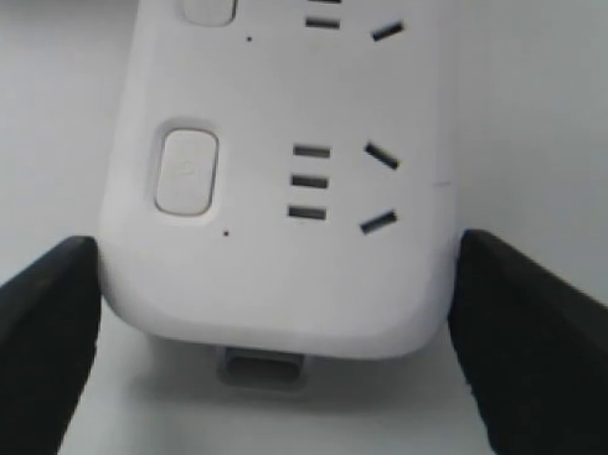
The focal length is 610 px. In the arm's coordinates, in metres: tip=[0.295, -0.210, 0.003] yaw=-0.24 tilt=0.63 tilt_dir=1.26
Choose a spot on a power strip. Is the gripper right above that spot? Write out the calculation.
Power strip: at (286, 118)
Going straight down, the gripper lands at: (279, 302)
Gap right in the image ≈ 0.000 m
Gap up in the image ≈ 0.033 m
Image right, in the arm's axes = (cos(yaw), sin(yaw)) = (cos(-0.24), sin(-0.24)) = (0.971, -0.238)
Image up, in the arm's axes = (-sin(yaw), cos(yaw)) = (0.238, 0.971)
Move = gap right · image right + gap up · image up = 0.000 · (0.971, -0.238) + 0.033 · (0.238, 0.971) = (0.008, 0.032) m
New position = tip + move = (0.295, -0.210) + (0.008, 0.032) = (0.303, -0.178) m
Distance to move = √(0.008² + 0.032²) = 0.033 m
Lined up (within 0.02 m)? 0.033 ≥ 0.02, so no
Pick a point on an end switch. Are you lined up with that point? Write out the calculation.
End switch: at (186, 170)
Going straight down, the gripper lands at: (279, 302)
Gap right in the image ≈ -0.018 m
Gap up in the image ≈ 0.022 m
Image right, in the arm's axes = (cos(yaw), sin(yaw)) = (cos(-0.24), sin(-0.24)) = (0.971, -0.238)
Image up, in the arm's axes = (-sin(yaw), cos(yaw)) = (0.238, 0.971)
Move = gap right · image right + gap up · image up = -0.018 · (0.971, -0.238) + 0.022 · (0.238, 0.971) = (-0.012, 0.026) m
New position = tip + move = (0.295, -0.210) + (-0.012, 0.026) = (0.283, -0.184) m
Distance to move = √((-0.012)² + 0.026²) = 0.029 m
Lined up (within 0.02 m)? 0.029 ≥ 0.02, so no
